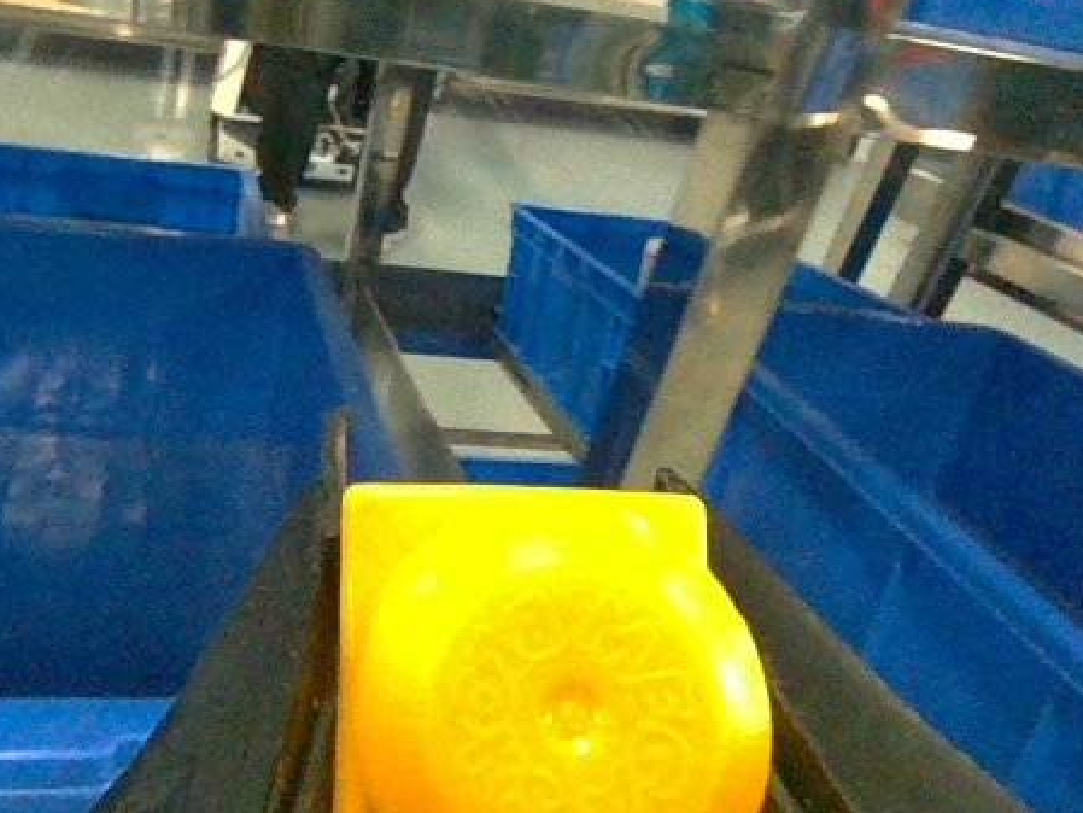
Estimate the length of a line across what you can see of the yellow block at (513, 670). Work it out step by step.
Real size: about 2.8 cm
Endpoints: (341, 670), (763, 670)
Size in the image = 763 - 341 = 422 px
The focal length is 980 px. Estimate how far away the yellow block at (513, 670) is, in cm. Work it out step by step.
Depth = focal length * real size / size in the image = 980 * 2.8 / 422 = 6.5 cm
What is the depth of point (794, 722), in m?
0.066
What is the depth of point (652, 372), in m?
0.416
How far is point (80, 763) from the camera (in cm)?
27.0
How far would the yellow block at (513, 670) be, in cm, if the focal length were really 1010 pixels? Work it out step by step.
Depth = focal length * real size / size in the image = 1010 * 2.8 / 422 = 6.7 cm
